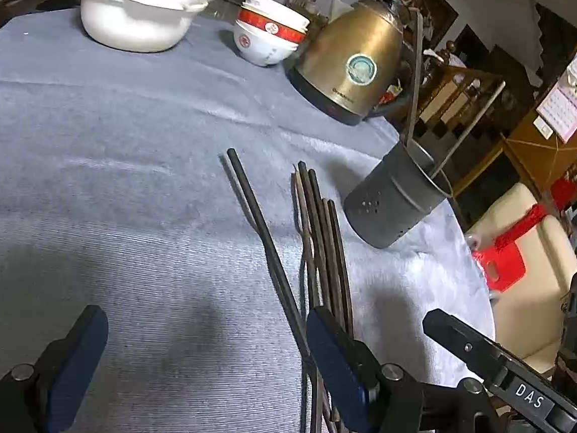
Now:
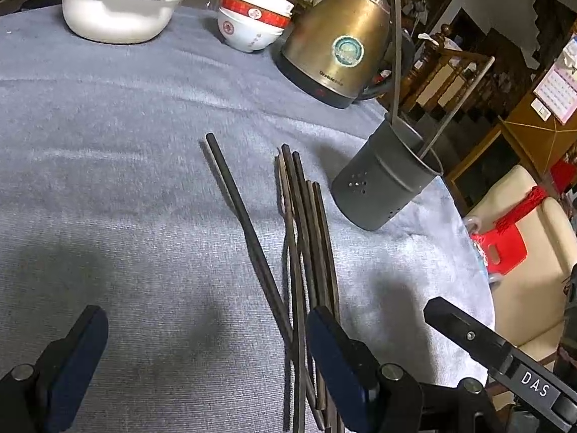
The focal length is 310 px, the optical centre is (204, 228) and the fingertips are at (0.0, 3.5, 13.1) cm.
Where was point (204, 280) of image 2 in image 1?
[227, 295]
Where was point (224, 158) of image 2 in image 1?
[245, 174]
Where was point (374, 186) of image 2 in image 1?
[386, 205]
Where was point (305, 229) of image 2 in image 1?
[321, 247]
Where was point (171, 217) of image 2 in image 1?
[195, 232]
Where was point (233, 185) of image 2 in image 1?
[254, 201]
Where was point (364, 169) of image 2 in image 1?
[378, 189]
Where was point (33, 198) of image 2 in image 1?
[57, 206]
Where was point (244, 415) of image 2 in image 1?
[263, 427]
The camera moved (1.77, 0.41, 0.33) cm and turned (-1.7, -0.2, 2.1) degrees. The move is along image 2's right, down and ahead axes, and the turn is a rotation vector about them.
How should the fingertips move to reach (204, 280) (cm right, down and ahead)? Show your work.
In image 1: (227, 295)
Lens distortion: small
Without the rotation = (227, 295) rotated by (1.7, 0.2, -2.1) degrees = (230, 285)
Parallax in x = 230 - 204 = 26 px
Pixels from centre = 230 - 204 = 26 px
Depth = (focal length × move right - pixels from centre × move ahead) / parallax = (310 × 1.77 - 26 × 0.33) / 26 = (548.7 - 8.58) / 26 = 540.12 / 26 = 20.8 cm
Right of the camera = (x - centre x) × depth / focal length = (204 - 204) × 20.8 / 310 = 0.0 cm
Down from the camera = (y - centre y) × depth / focal length = (280 - 228) × 20.8 / 310 = 3.5 cm
Offset = (right, down, depth) - fingertips = (0.0, 3.5, 20.8) - (0.0, 3.5, 13.1) = (0.0, 0.0, 7.7) cm
Is that point where the fingertips would close? no
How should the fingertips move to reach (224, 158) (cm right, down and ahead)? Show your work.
In image 1: (245, 174)
Lens distortion: small
Without the rotation = (245, 174) rotated by (1.7, 0.2, -2.1) degrees = (244, 163)
Parallax in x = 244 - 224 = 20 px
Pixels from centre = 244 - 204 = 40 px
Depth = (focal length × move right - pixels from centre × move ahead) / parallax = (310 × 1.77 - 40 × 0.33) / 20 = (548.7 - 13.2) / 20 = 535.5 / 20 = 26.8 cm
Right of the camera = (x - centre x) × depth / focal length = (224 - 204) × 26.8 / 310 = 1.7 cm
Down from the camera = (y - centre y) × depth / focal length = (158 - 228) × 26.8 / 310 = -6.1 cm
Offset = (right, down, depth) - fingertips = (1.7, -6.1, 26.8) - (0.0, 3.5, 13.1) = (1.7, -9.6, 13.7) cm
Is that point where the fingertips would close? no
